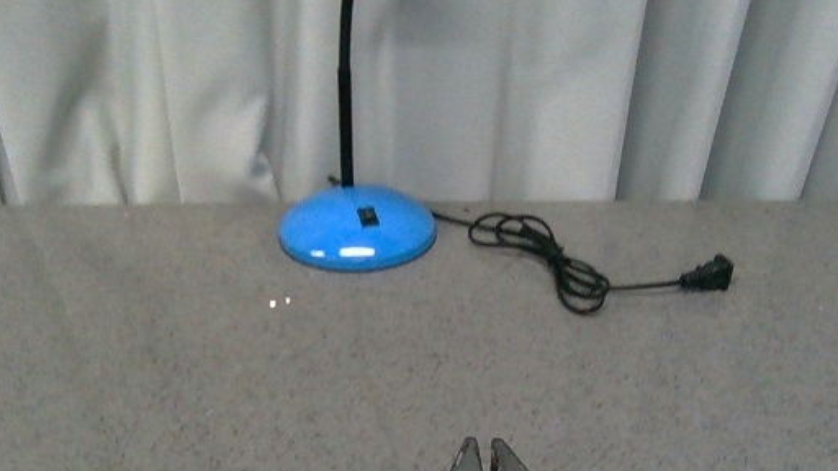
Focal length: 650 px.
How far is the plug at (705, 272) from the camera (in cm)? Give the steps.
Real size ~ 3.5 cm
Edge pixels: (688, 272), (732, 272)
Apparent size = 732 - 688 = 44 px
Depth = focal length * real size / apparent size = 650 * 3.5 / 44 = 51.7 cm
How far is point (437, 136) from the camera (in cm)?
63.4
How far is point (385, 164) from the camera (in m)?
0.643
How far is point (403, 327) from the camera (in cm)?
48.0
